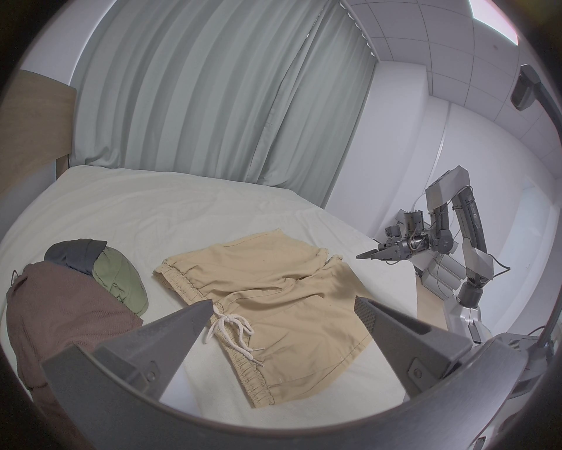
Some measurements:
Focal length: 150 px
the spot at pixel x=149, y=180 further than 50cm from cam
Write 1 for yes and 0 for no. 1
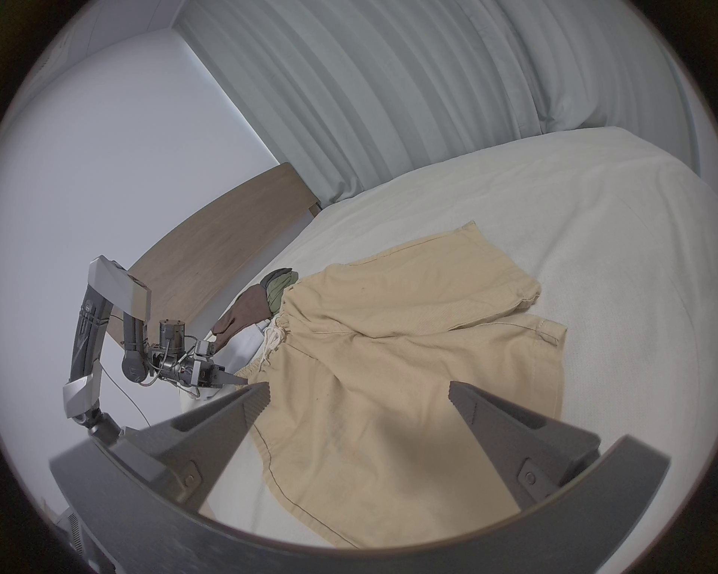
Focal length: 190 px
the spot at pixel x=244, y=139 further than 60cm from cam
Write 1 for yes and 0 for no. 1
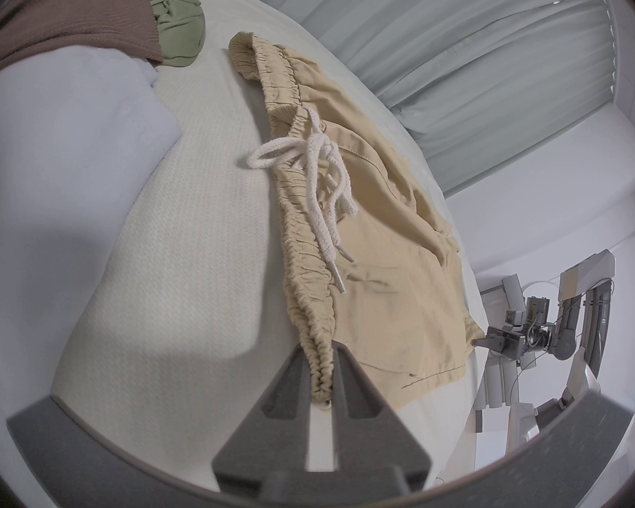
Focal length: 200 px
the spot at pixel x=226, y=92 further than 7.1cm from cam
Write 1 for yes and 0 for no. 1
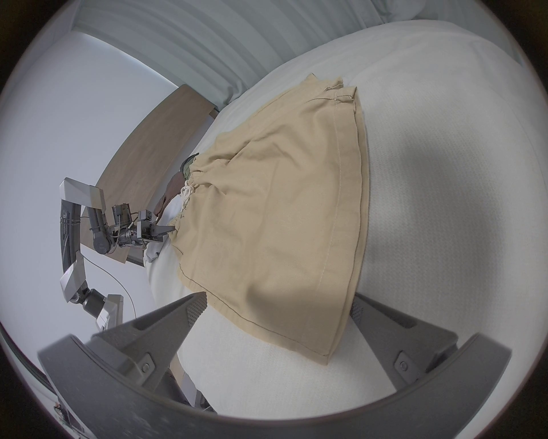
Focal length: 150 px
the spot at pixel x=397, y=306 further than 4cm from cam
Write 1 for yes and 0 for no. 1
